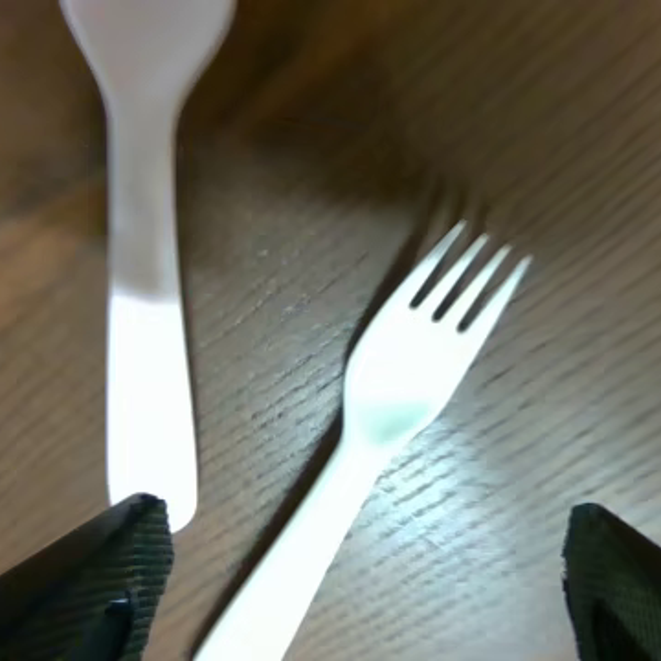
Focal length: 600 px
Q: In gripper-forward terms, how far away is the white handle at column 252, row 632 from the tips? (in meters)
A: about 0.048 meters
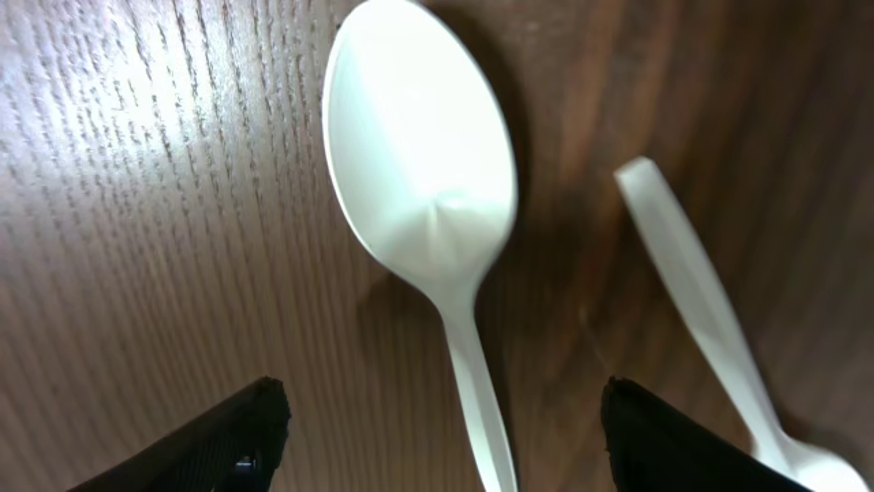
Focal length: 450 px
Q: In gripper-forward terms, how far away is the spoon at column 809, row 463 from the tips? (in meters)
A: about 0.025 meters
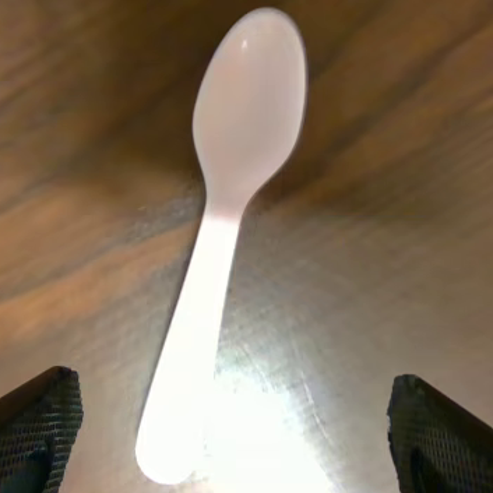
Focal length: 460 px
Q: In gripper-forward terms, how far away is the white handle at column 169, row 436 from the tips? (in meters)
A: about 0.050 meters
